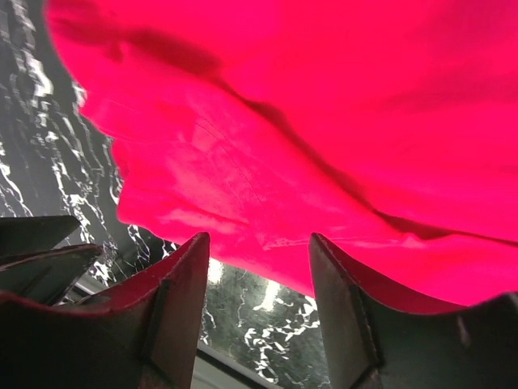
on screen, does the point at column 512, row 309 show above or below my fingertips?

below

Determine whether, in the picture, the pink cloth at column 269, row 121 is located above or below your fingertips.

above

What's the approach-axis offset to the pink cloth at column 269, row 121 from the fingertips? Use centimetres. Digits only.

8

